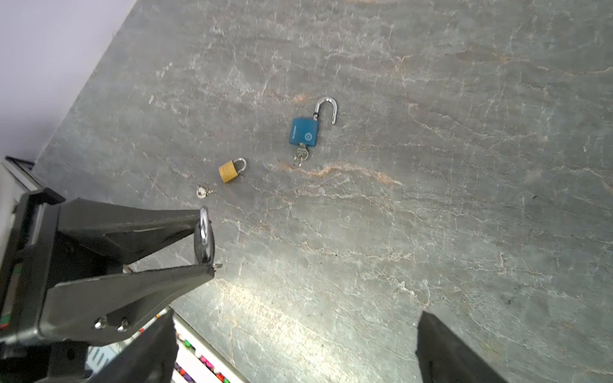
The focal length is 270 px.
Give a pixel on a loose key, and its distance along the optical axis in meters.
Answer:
(204, 191), 0.407 meters

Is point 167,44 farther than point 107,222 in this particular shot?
Yes

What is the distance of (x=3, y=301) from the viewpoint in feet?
0.44

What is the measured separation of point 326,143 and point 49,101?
1.814 ft

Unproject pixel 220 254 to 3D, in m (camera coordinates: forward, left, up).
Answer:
(0.386, 0.123, -0.083)

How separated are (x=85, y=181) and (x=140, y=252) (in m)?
0.38

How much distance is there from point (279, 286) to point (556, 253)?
0.32 metres

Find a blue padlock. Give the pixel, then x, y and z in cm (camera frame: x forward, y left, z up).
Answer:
[304,133], at (37.4, 0.4, 7.7)

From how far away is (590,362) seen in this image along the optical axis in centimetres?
28.9

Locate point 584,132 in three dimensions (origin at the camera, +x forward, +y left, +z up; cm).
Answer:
(32.0, -31.9, 6.4)

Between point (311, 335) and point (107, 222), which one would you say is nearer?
point (107, 222)

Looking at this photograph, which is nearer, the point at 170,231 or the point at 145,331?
the point at 145,331

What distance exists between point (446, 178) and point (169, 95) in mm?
451

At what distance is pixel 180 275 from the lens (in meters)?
0.16

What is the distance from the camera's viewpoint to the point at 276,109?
405mm

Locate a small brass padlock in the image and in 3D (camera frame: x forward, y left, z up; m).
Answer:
(230, 170), at (0.392, 0.112, 0.029)

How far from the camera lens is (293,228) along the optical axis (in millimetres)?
370

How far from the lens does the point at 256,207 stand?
386mm

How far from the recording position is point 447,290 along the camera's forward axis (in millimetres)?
322

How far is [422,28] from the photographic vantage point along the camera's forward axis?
1.241ft
